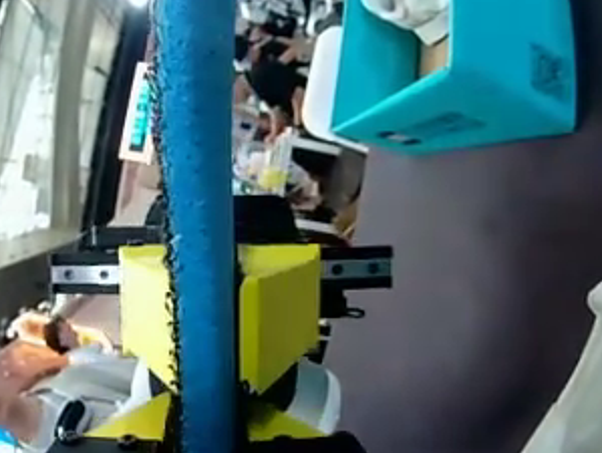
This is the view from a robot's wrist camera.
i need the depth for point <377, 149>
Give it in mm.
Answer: It's about 830 mm away.
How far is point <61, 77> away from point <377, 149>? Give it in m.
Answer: My estimate is 6.451 m.
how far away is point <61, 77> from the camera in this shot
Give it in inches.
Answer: I'd say 218.8 in.
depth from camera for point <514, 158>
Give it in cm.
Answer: Maybe 40.1 cm.
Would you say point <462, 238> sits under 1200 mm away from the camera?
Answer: Yes
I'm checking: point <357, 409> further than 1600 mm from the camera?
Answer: No
